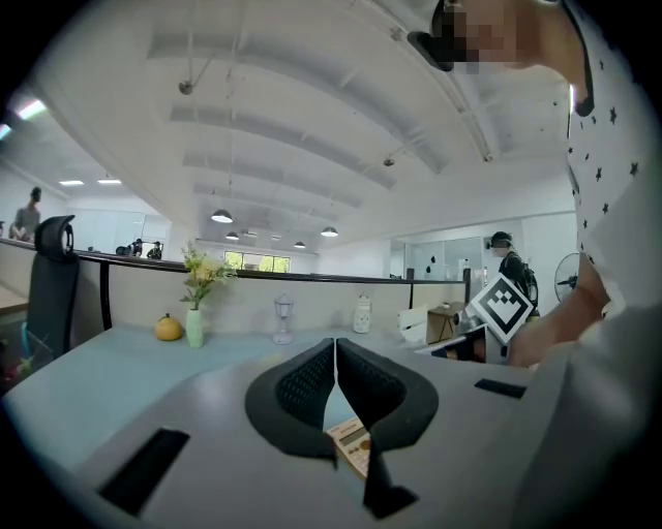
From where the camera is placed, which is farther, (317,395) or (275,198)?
(275,198)

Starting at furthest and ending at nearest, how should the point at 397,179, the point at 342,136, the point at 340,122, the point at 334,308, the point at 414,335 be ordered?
the point at 397,179
the point at 342,136
the point at 340,122
the point at 414,335
the point at 334,308

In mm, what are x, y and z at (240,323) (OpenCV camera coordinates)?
(-373, 248, 562)

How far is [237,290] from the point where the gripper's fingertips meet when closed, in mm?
597

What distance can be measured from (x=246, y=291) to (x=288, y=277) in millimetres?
187

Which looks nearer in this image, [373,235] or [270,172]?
[270,172]

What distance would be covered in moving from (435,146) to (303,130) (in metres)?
2.639

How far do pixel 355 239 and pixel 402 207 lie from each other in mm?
1983

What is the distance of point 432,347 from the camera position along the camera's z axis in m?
0.150

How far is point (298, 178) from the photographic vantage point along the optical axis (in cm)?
395.5

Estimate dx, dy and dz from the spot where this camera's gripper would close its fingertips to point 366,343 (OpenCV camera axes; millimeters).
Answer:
(136, 283, 493)

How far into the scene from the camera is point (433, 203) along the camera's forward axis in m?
3.140

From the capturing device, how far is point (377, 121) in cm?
198.4

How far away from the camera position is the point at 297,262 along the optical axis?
5.942m

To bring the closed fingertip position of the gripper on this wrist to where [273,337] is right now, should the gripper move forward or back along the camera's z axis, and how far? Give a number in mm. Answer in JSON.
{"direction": "forward", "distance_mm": 442}

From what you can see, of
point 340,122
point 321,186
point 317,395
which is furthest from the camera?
point 321,186

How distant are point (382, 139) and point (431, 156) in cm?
118.4

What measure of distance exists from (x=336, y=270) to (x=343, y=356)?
5.744 metres

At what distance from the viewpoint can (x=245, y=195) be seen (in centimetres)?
419.9

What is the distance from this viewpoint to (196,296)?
400 mm

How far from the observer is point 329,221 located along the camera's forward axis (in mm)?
6099

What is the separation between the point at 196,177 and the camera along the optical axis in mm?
3017

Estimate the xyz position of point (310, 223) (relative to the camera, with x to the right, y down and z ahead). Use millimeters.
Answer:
(-846, -1583, 6089)

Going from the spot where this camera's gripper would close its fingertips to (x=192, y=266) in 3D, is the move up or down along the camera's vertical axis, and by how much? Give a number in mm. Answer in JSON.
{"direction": "up", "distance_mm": 45}

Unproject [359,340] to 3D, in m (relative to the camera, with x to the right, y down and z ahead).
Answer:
(0.119, 0.336, 0.633)

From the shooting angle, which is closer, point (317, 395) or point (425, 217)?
point (317, 395)

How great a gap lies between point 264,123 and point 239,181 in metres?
1.897
